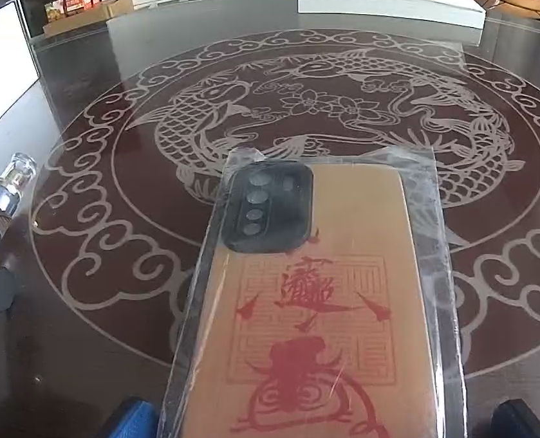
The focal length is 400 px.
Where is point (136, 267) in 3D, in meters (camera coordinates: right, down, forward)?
(-0.070, 0.023, 0.200)

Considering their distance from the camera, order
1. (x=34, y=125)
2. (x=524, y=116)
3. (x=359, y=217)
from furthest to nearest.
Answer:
(x=34, y=125), (x=524, y=116), (x=359, y=217)

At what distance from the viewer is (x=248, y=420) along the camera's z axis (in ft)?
0.328

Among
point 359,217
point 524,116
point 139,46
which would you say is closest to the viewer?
point 359,217

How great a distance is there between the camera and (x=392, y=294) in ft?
0.394

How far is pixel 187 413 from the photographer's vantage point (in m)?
0.103

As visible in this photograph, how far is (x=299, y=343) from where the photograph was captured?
0.114m

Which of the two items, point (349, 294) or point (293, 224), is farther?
point (293, 224)

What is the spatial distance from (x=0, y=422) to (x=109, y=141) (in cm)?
21.7

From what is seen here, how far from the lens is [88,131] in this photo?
318mm

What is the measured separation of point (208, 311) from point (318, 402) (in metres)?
0.047

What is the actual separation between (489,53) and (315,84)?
0.775 ft

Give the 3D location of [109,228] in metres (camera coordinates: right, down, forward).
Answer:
(-0.095, 0.002, 0.225)

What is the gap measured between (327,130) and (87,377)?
8.28 inches

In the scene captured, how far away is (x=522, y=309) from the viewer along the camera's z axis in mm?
157

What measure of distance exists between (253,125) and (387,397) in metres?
0.223

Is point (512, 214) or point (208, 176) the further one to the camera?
point (208, 176)

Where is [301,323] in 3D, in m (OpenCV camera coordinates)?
(0.009, 0.032, 0.118)

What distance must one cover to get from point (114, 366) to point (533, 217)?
23.8 centimetres

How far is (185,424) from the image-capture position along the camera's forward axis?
0.101m

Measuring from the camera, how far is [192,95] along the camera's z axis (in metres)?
0.332

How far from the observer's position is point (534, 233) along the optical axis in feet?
0.623
